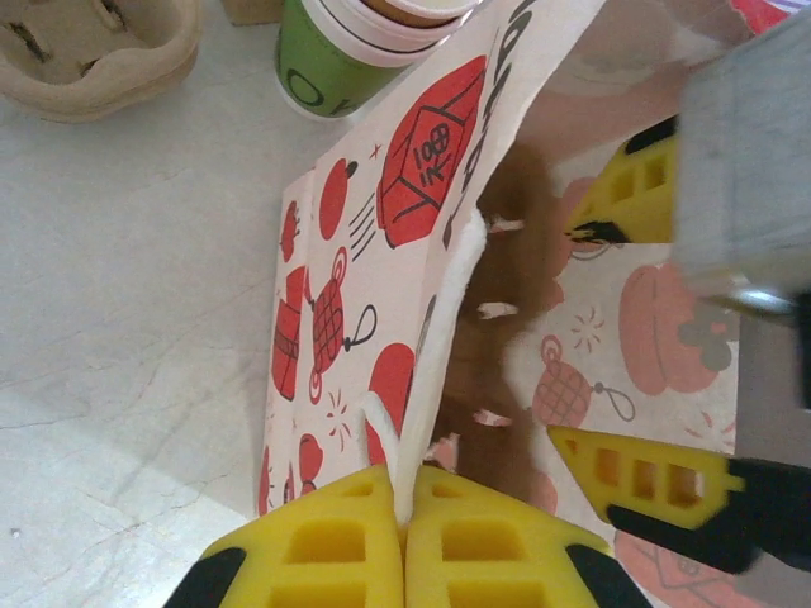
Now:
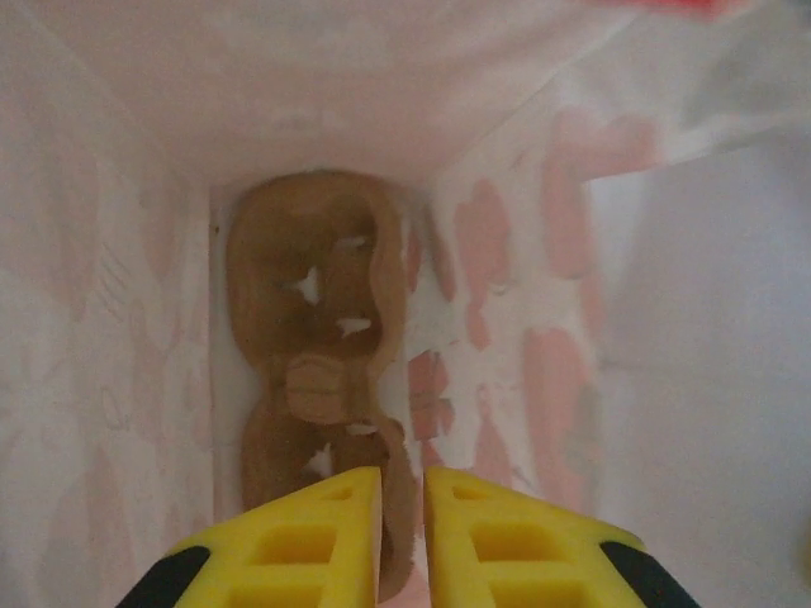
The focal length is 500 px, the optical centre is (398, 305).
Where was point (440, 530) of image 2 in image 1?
on the gripper
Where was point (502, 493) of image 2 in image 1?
on the gripper
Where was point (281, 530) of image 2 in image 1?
on the gripper
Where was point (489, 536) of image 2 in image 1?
on the gripper
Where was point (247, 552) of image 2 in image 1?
on the gripper
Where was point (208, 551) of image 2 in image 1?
on the gripper
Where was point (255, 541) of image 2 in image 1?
on the gripper
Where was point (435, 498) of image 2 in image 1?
on the gripper
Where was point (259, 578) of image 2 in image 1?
on the gripper
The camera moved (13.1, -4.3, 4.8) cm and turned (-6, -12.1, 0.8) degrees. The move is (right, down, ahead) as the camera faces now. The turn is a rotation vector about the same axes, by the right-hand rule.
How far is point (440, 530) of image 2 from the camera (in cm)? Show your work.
Match in image 1: it moves with the camera, so can't triangulate
Estimated depth ≈ 6.7 cm
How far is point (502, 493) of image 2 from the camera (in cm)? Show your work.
Match in image 1: it moves with the camera, so can't triangulate
Estimated depth ≈ 7.7 cm
